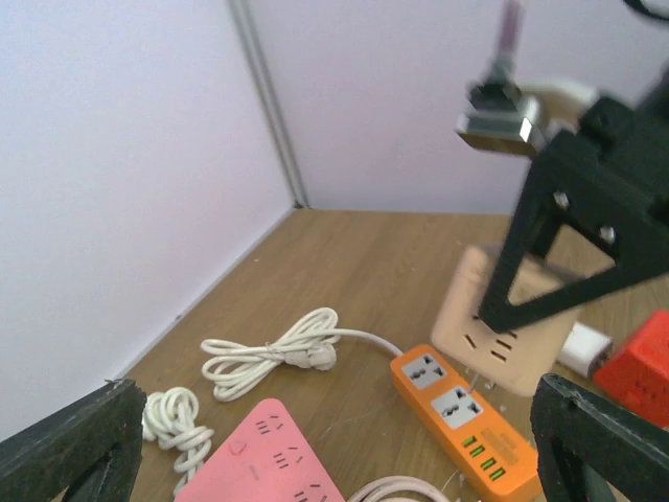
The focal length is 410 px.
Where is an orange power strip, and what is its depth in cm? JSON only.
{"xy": [491, 454], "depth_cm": 31.6}
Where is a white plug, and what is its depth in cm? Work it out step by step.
Pixel: (586, 349)
Edge pixels: (576, 371), (596, 331)
Size in the image = √((596 - 576)² + (371 - 331)²) = 45 px
Physical size ≈ 4.4 cm
Depth = focal length × physical size / size in the image = 410 × 4.4 / 45 = 40.1 cm
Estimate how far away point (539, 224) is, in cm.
17.2
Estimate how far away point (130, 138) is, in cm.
56.1
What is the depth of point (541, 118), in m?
0.206
